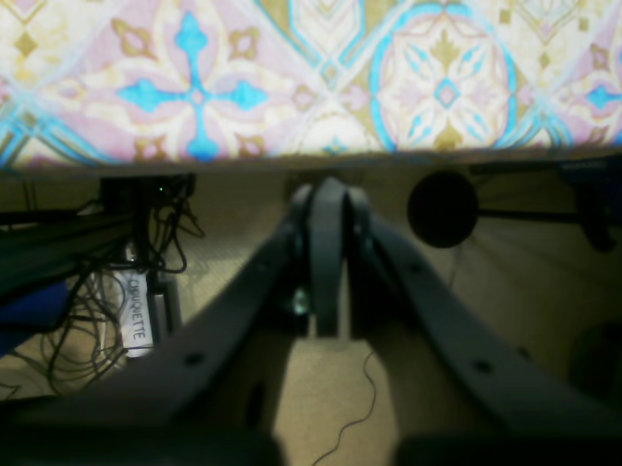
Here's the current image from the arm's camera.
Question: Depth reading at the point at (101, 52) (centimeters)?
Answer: 14.9 centimeters

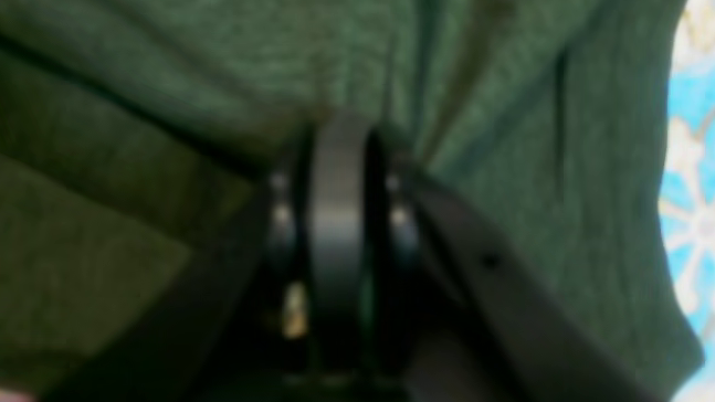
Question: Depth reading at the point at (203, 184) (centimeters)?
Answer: 14.4 centimeters

